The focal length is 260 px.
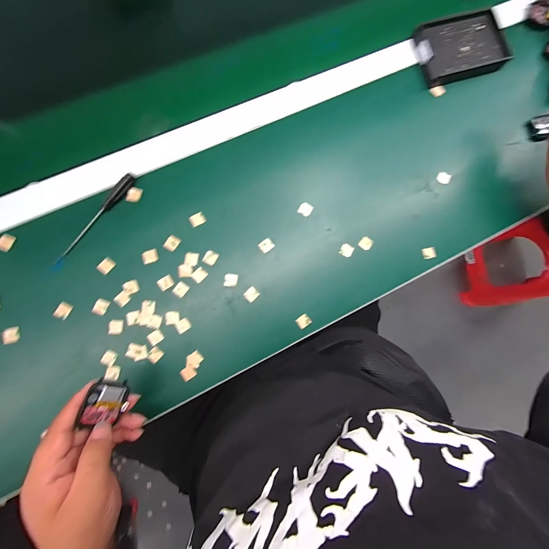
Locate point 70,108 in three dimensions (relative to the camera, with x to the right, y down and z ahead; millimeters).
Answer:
(-532, -432, 679)

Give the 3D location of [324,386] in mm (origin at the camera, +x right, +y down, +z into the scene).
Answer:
(64, 144, 336)

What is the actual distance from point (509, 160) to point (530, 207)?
8.4cm

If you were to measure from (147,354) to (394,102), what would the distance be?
541mm

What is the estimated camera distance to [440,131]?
0.443 meters

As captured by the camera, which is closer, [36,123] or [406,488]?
[406,488]

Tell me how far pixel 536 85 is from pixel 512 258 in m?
1.018

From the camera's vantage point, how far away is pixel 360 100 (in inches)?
17.00

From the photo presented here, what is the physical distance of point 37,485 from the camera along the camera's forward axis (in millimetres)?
217

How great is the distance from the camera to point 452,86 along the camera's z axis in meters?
0.416

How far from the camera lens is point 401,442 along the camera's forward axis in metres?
0.231

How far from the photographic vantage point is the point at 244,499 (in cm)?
26.4

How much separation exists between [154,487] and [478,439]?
3.828 feet

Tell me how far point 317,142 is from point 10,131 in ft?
2.233

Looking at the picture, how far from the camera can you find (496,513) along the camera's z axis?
0.167 meters

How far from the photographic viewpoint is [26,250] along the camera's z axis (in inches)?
13.29

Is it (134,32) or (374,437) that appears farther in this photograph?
(134,32)

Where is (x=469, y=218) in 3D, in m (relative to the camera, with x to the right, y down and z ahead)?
(0.344, -0.099, 0.458)

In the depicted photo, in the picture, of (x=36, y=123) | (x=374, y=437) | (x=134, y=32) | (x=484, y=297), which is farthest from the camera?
(x=484, y=297)

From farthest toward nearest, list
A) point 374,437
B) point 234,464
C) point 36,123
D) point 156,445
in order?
1. point 36,123
2. point 156,445
3. point 234,464
4. point 374,437

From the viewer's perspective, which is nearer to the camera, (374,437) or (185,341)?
(374,437)

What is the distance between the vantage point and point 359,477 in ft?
0.704

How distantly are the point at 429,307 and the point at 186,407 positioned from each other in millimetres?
1221
